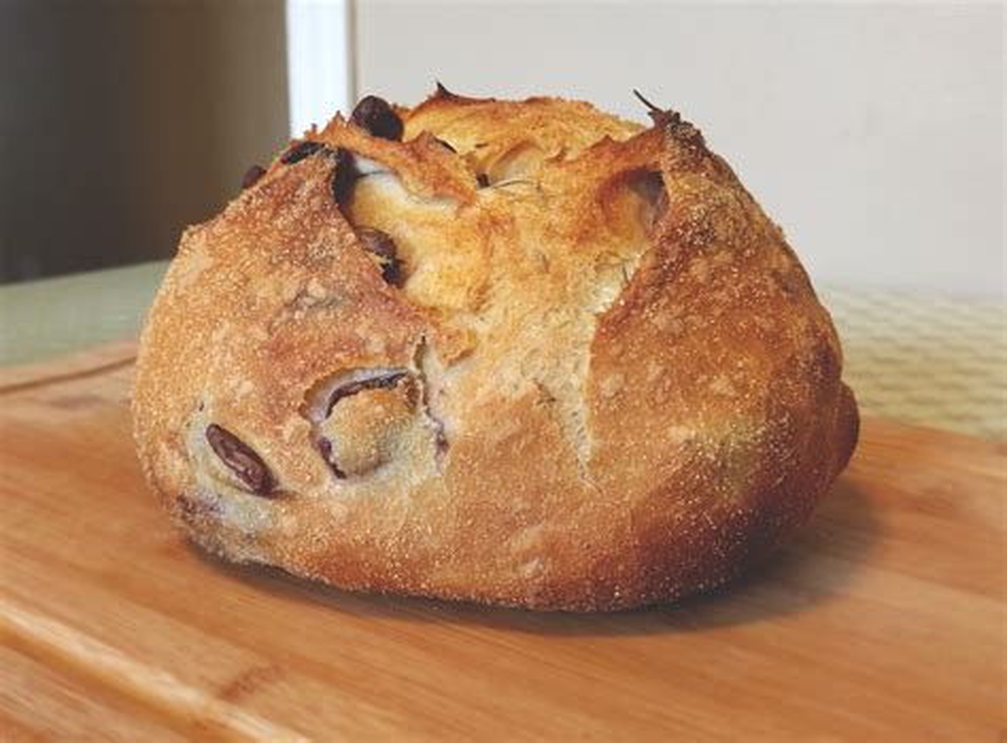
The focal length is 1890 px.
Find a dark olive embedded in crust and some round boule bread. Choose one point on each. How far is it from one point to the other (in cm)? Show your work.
Dark olive embedded in crust: pixel (241, 459), depth ≈ 47.6 cm
Round boule bread: pixel (491, 361), depth ≈ 46.3 cm
Gap in the image plane ≈ 6.8 cm
Depth gap = 47.6 - 46.3 = 1.3 cm
Total distance = √(gap in the image plane² + depth gap²) = √(6.8² + 1.3²) = 6.9 cm
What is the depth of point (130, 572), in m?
0.501
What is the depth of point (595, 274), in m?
0.474
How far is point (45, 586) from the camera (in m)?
0.494
